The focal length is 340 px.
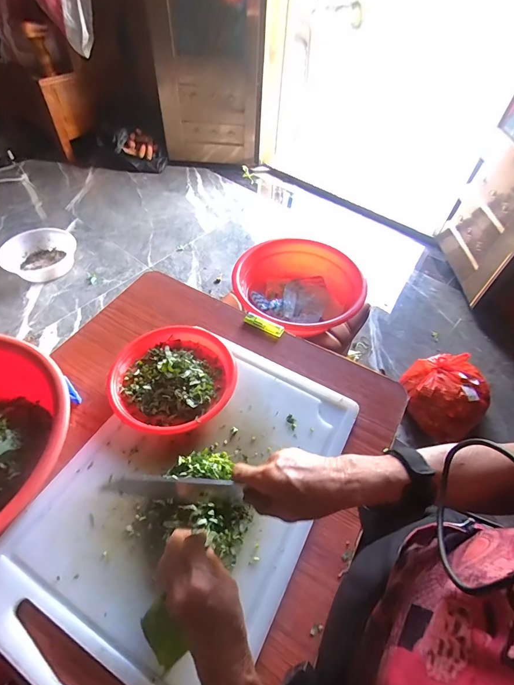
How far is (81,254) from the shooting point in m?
1.61

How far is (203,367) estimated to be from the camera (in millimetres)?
593

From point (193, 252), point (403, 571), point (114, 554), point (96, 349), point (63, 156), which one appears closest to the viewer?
point (403, 571)

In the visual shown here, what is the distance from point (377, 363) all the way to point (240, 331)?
0.90 metres

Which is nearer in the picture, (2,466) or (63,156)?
(2,466)

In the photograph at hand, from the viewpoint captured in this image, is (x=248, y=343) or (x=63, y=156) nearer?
(x=248, y=343)

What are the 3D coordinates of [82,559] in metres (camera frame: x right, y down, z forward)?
(-0.215, 0.267, 0.415)

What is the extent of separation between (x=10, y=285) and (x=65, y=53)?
131.6 cm

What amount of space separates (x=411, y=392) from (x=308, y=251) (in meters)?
0.60

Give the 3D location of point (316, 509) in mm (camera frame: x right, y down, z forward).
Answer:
(59, 166, 338)

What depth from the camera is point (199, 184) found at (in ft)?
7.65

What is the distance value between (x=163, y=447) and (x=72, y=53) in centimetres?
223.1

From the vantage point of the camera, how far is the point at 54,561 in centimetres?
41.4

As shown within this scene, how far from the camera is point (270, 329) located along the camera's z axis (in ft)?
2.27

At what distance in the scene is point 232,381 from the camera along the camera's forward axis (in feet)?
1.83

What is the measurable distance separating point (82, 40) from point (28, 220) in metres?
0.89

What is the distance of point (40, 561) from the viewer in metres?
0.41

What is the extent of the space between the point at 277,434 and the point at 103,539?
27.4 cm

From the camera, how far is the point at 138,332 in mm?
664

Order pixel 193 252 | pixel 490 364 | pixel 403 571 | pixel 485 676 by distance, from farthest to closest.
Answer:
pixel 193 252 > pixel 490 364 > pixel 403 571 > pixel 485 676

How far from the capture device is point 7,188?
192.3 centimetres

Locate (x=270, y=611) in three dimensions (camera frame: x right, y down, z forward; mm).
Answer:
(15, 317, 399)
